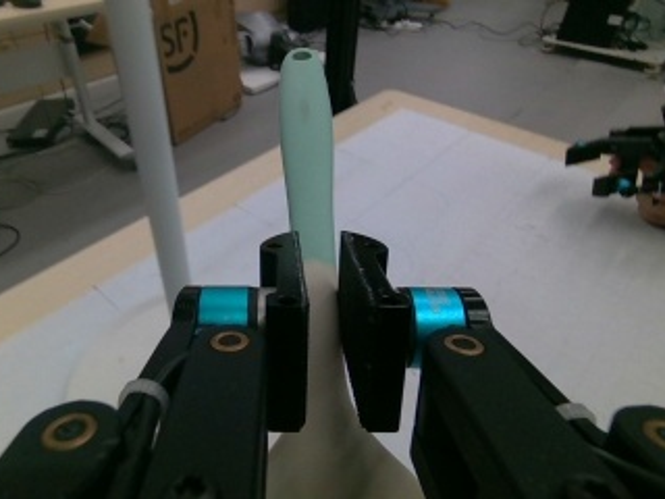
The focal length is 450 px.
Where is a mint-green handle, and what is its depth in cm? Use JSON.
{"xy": [304, 109], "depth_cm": 13.0}
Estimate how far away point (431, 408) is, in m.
0.070
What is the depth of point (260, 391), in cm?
5.8
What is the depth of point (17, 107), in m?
2.319
